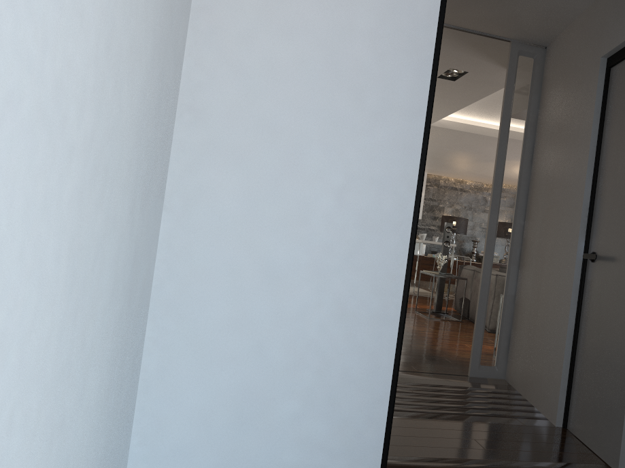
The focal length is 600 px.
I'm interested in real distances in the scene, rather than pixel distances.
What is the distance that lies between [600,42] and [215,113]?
247 centimetres

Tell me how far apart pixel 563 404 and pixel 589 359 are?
371 mm

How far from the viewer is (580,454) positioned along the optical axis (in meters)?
2.76

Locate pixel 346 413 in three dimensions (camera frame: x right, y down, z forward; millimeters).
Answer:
(109, 573, 1917)

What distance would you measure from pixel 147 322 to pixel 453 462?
1470mm

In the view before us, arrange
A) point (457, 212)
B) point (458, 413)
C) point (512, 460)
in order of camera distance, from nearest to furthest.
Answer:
point (512, 460), point (458, 413), point (457, 212)

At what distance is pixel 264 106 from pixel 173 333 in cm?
73

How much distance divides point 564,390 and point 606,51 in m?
1.90

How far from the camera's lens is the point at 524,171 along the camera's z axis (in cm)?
428

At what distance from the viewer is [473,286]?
7.45 m

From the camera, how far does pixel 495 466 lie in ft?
8.26

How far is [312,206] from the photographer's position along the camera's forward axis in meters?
1.89

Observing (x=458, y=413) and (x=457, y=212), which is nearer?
(x=458, y=413)

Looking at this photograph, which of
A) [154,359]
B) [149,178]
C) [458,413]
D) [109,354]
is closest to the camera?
[109,354]

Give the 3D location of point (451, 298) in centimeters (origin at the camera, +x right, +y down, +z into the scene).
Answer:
(255, 119, 1081)

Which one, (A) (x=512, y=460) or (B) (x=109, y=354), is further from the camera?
(A) (x=512, y=460)

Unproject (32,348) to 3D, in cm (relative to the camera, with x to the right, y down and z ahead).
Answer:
(-33, 14, 77)

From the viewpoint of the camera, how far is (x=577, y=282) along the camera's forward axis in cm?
320

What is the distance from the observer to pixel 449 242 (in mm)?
8225

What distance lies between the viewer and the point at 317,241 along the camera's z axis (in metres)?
1.89

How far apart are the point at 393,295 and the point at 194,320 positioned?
0.62m

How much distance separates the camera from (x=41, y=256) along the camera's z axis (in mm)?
752
